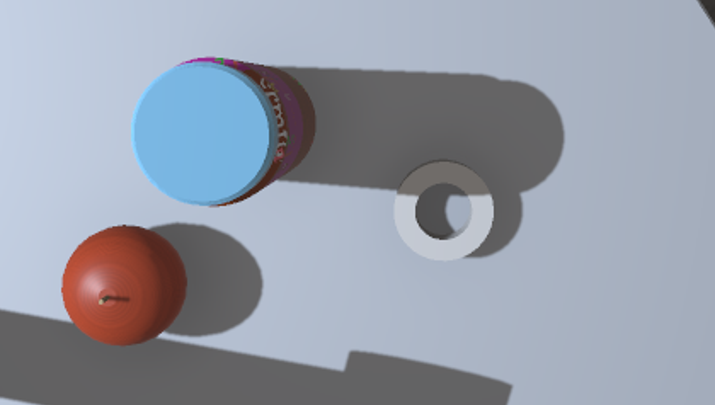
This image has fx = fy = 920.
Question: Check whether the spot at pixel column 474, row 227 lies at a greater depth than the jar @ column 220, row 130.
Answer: Yep

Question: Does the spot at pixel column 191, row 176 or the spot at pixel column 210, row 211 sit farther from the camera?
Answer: The spot at pixel column 210, row 211, I'd say.

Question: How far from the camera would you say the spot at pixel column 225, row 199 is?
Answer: 15.4 in, roughly.

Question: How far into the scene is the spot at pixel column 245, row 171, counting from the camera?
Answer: 15.2 in from the camera.

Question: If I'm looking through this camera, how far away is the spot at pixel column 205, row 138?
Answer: 15.2 in, roughly.

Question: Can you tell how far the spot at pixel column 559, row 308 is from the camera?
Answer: Its depth is about 21.1 in.

